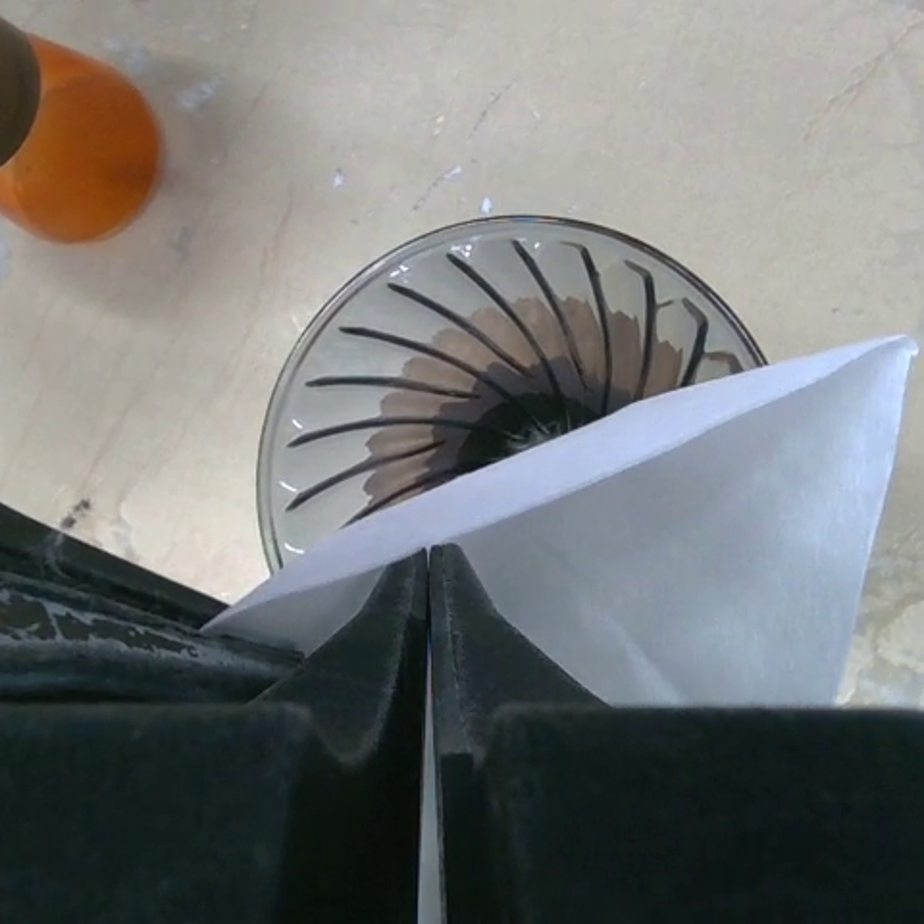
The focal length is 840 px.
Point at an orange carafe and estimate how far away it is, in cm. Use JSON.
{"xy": [72, 183], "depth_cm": 37.4}
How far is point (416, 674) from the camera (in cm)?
9.2
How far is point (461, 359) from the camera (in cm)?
19.9
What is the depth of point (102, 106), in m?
0.375
